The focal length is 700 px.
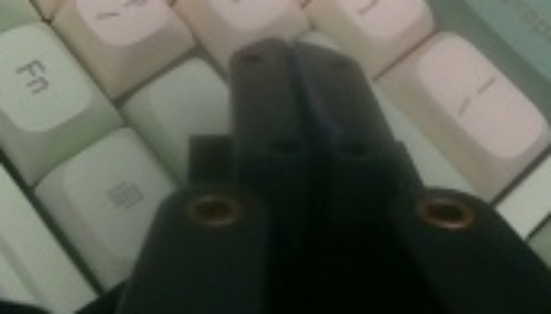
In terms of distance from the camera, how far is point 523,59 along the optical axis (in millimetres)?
122

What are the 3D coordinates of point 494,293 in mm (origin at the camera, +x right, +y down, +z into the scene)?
(19, 12, 63)

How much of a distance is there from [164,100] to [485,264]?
5.7cm

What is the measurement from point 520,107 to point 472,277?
6.1cm

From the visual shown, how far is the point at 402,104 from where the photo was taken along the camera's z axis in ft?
0.390

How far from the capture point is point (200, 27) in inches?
4.54

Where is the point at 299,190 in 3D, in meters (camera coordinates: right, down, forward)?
(0.002, 0.004, 0.078)

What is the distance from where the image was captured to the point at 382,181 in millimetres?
78

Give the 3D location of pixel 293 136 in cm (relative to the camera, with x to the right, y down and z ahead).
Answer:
(0.2, -0.3, 8.1)

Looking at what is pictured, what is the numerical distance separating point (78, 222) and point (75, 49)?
0.096 ft

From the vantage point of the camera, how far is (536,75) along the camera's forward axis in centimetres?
12.1

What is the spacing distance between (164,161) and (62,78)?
0.020m

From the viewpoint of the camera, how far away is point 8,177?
0.104m

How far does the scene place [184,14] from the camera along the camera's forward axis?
0.117 metres

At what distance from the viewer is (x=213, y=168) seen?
0.085 m

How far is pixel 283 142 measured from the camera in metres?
0.080
